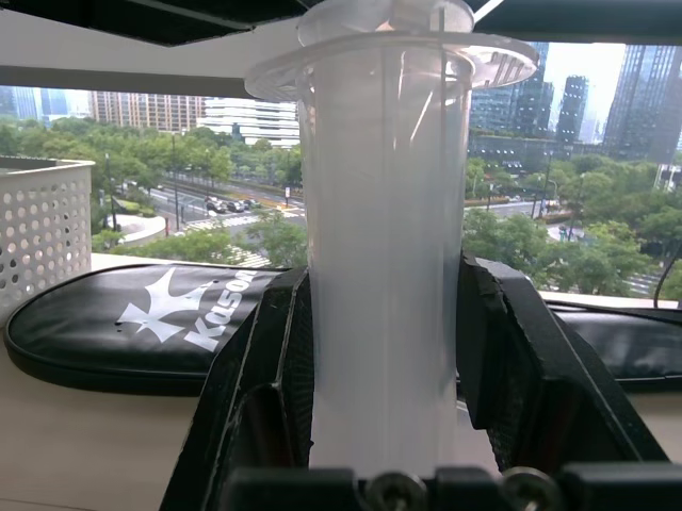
<question>how much farther is the point at (x=144, y=359) compared to the point at (x=461, y=97)</question>
<answer>Around 18.2 centimetres</answer>
<question>How much distance lies between the point at (x=515, y=319) and the point at (x=144, y=359), point to point?</question>
<answer>Around 25.3 centimetres</answer>
<question>Depth estimate for the point at (x=269, y=359), please.</question>
<answer>Around 6.5 centimetres</answer>
<question>What depth would a depth sensor at the camera report for the point at (x=403, y=38)?</question>
<answer>Around 7.2 centimetres</answer>
<question>What is the distance between the camera and the point at (x=508, y=455)?</question>
<answer>Around 6.5 centimetres</answer>
<question>In this picture, how far from the camera is the point at (x=515, y=319)?</question>
<answer>Around 6.6 centimetres</answer>
<question>From where this photo was taken, how far away is the point at (x=231, y=344)?</question>
<answer>Around 7.0 centimetres</answer>
